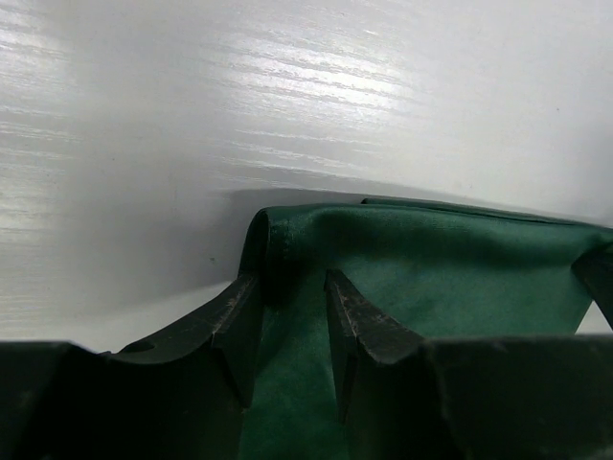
How distant is point (200, 217) from point (459, 16) in centimeters? Use a full sentence. -> The straight-line distance between point (459, 16) and point (200, 217) is 12.5 centimeters.
How distant is point (394, 143) from point (50, 253) in centimeters? Use a full sentence. -> The straight-line distance between point (50, 253) and point (394, 143) is 13.3 centimeters.
How distant is point (511, 13) from point (351, 343) in centimeters? Use a full sentence. -> The straight-line distance between point (351, 343) and point (511, 13) is 15.6 centimeters.
the depth at point (351, 343) in centimeters? Use a full sentence. -> From where the picture was taken, point (351, 343) is about 7.8 centimeters away.
Does point (50, 253) lie beyond 20 centimeters of the camera? -> No
Does point (459, 16) lie beyond 9 centimeters of the camera? -> Yes
